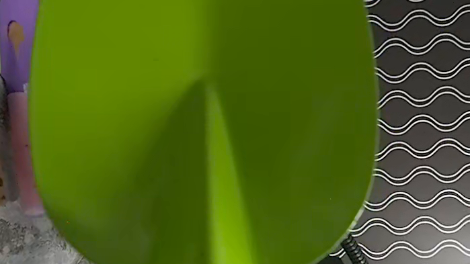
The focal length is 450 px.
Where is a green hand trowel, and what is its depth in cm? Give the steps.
Location: (206, 107)
Edge pixels: (40, 191), (368, 191)
Apparent span = 368 - 40 = 328 px
True span: about 6.7 cm
Distance from the camera = focal length * true span / apparent span = 450 * 6.7 / 328 = 9.2 cm
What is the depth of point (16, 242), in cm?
40.9
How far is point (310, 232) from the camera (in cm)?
9.3
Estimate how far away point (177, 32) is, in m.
0.09
